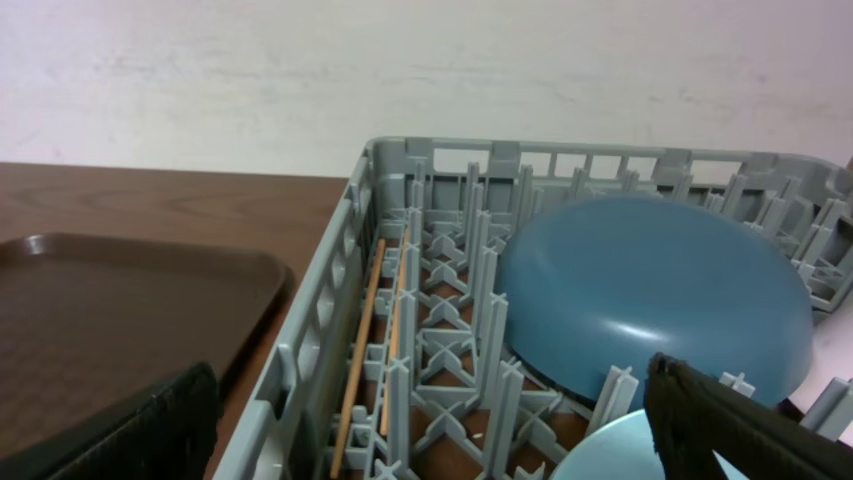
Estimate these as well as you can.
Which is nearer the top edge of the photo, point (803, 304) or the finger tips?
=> Point (803, 304) is nearer the top of the photo than the finger tips.
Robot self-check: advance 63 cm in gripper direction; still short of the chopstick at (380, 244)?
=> nope
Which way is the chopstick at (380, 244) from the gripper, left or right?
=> Left for the chopstick at (380, 244).
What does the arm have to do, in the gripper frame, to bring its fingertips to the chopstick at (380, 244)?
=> Go 4.4 cm to the left, 11.5 cm down and 32.0 cm forward.
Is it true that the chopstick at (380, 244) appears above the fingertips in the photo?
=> Yep.
